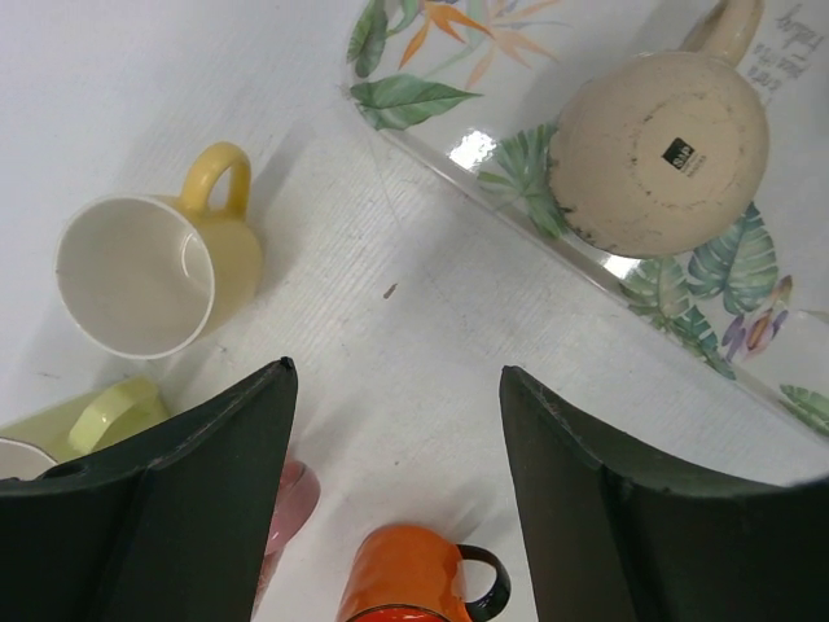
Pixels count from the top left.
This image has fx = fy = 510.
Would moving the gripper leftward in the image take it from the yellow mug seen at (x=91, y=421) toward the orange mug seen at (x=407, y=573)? no
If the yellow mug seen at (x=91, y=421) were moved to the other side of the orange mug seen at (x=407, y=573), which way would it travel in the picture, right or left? right
